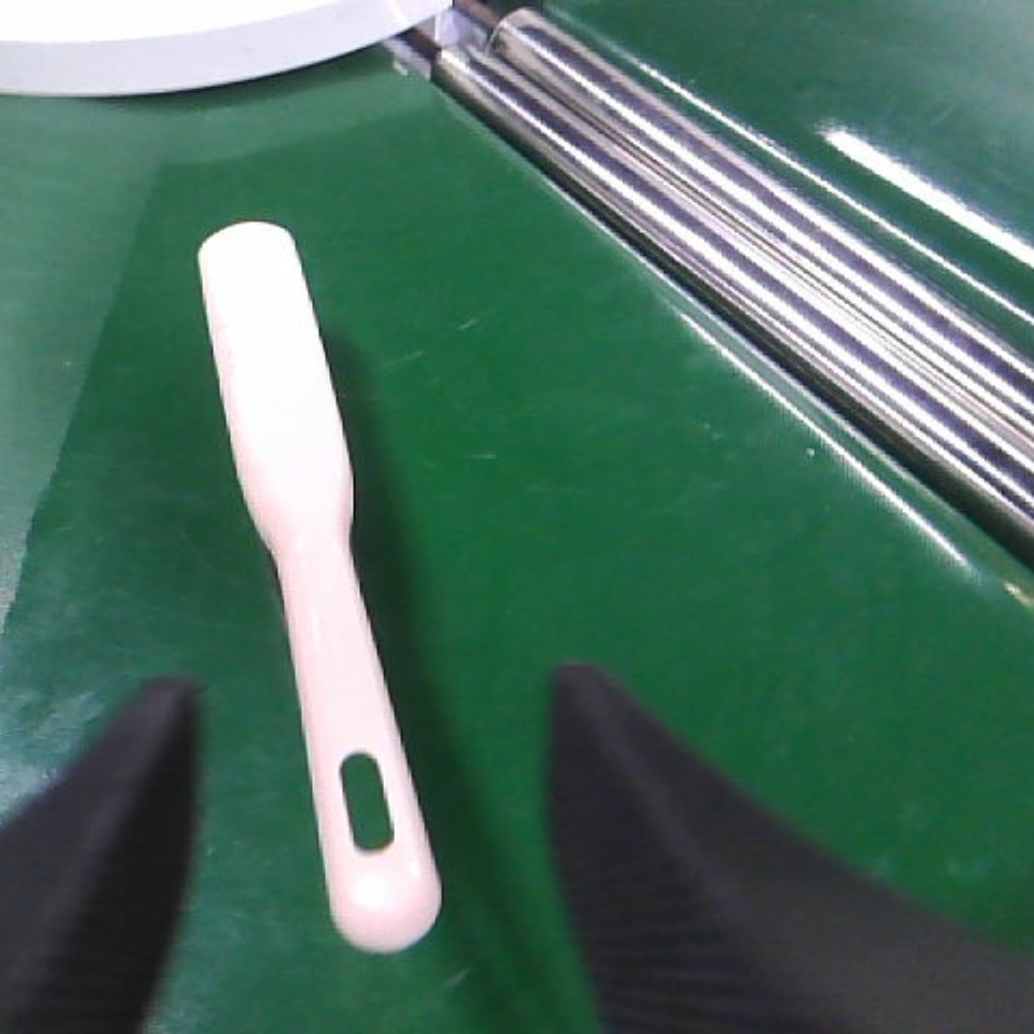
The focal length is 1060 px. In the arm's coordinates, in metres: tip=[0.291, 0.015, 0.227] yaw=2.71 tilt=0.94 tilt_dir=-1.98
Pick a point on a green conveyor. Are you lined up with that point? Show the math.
Green conveyor: pixel (606, 645)
Going straight down, the gripper lands at: (364, 958)
Error right in the image ≈ 0.084 m
Error up in the image ≈ 0.116 m
Image right, in the arm's axes = (cos(yaw), sin(yaw)) = (cos(2.71), sin(2.71)) = (-0.908, 0.418)
Image up, in the arm's axes = (-sin(yaw), cos(yaw)) = (-0.418, -0.908)
Move = error right * image right + error up * image up = 0.084 * (-0.908, 0.418) + 0.116 * (-0.418, -0.908) = (-0.125, -0.070) m
New position = tip + move = (0.291, 0.015) + (-0.125, -0.070) = (0.166, -0.055) m
Length of the move = sqrt((-0.125)^2 + (-0.070)^2) = 0.143 m
Lined up (within 0.02 m)? 0.143 >= 0.02, so no
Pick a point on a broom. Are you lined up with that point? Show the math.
Broom: pixel (287, 462)
Going straight down, the gripper lands at: (364, 958)
Error right in the image ≈ -0.027 m
Error up in the image ≈ 0.156 m
Image right, in the arm's axes = (cos(yaw), sin(yaw)) = (cos(2.71), sin(2.71)) = (-0.908, 0.418)
Image up, in the arm's axes = (-sin(yaw), cos(yaw)) = (-0.418, -0.908)
Move = error right * image right + error up * image up = -0.027 * (-0.908, 0.418) + 0.156 * (-0.418, -0.908) = (-0.041, -0.153) m
New position = tip + move = (0.291, 0.015) + (-0.041, -0.153) = (0.250, -0.138) m
Length of the move = sqrt((-0.041)^2 + (-0.153)^2) = 0.158 m
Lined up (within 0.02 m)? 0.158 >= 0.02, so no
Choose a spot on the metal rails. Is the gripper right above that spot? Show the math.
Metal rails: pixel (752, 259)
Going straight down, the gripper lands at: (364, 958)
Error right in the image ≈ 0.172 m
Error up in the image ≈ 0.307 m
Image right, in the arm's axes = (cos(yaw), sin(yaw)) = (cos(2.71), sin(2.71)) = (-0.908, 0.418)
Image up, in the arm's axes = (-sin(yaw), cos(yaw)) = (-0.418, -0.908)
Move = error right * image right + error up * image up = 0.172 * (-0.908, 0.418) + 0.307 * (-0.418, -0.908) = (-0.285, -0.207) m
New position = tip + move = (0.291, 0.015) + (-0.285, -0.207) = (0.006, -0.192) m
Length of the move = sqrt((-0.285)^2 + (-0.207)^2) = 0.352 m
Lined up (within 0.02 m)? 0.352 >= 0.02, so no
